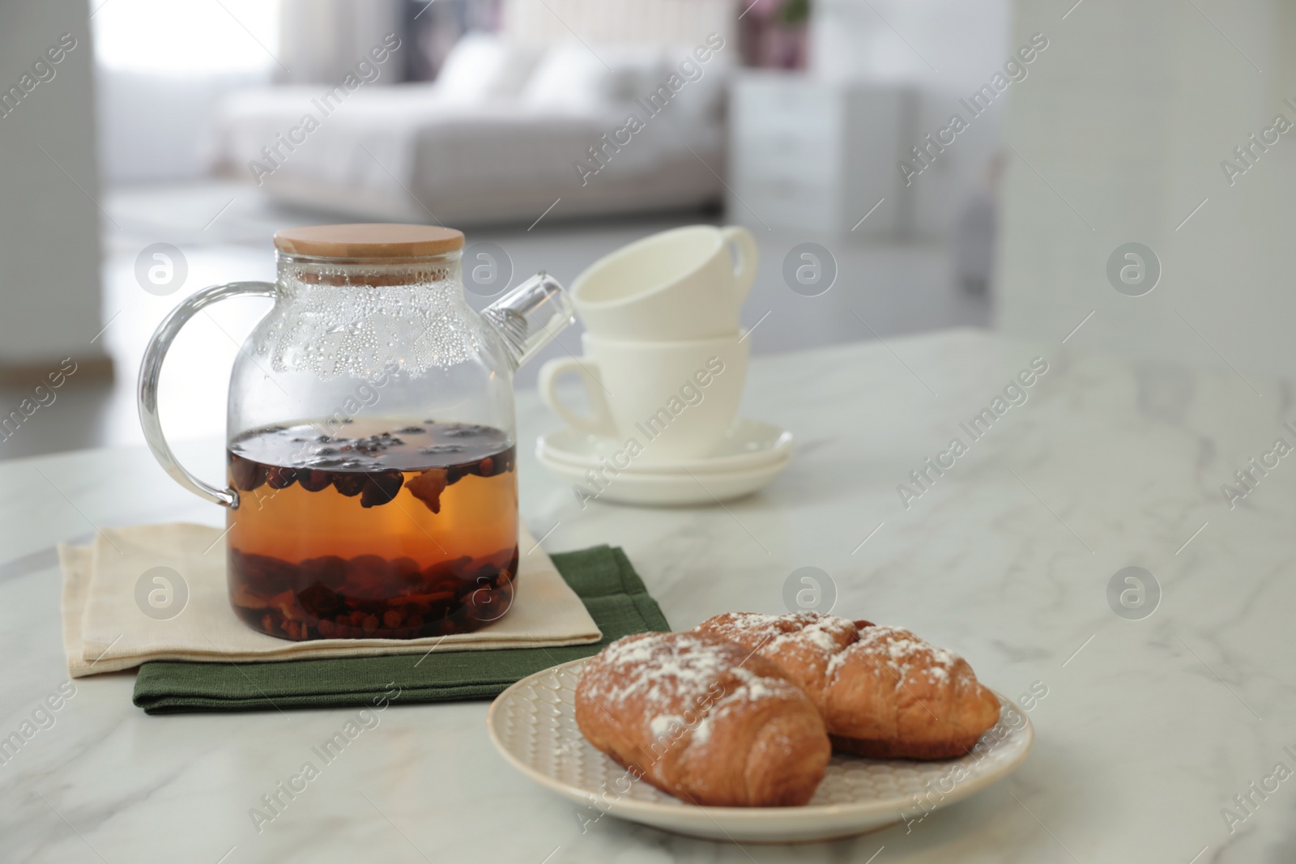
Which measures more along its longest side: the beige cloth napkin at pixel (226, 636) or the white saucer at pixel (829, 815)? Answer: beige cloth napkin
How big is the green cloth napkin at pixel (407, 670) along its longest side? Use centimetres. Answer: 22.7
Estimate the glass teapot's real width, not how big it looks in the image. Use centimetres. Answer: 18.4
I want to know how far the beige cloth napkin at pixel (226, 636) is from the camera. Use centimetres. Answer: 87.1
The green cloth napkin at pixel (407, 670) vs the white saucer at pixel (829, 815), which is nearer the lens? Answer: white saucer
